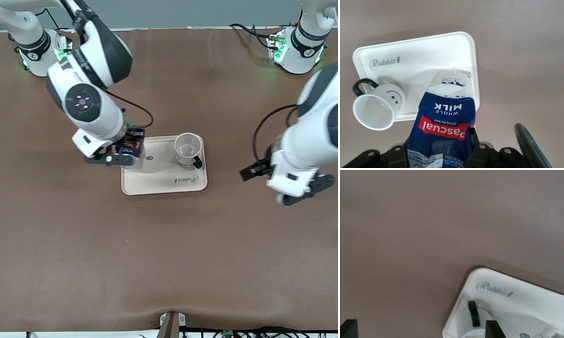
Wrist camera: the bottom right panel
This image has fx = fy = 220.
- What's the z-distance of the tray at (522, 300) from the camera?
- 521 millimeters
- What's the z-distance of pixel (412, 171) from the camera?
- 409 millimeters
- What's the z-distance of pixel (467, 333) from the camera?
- 445 millimeters
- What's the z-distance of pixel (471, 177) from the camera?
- 421 millimeters
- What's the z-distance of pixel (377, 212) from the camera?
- 430 millimeters
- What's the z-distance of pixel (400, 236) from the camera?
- 451 millimeters
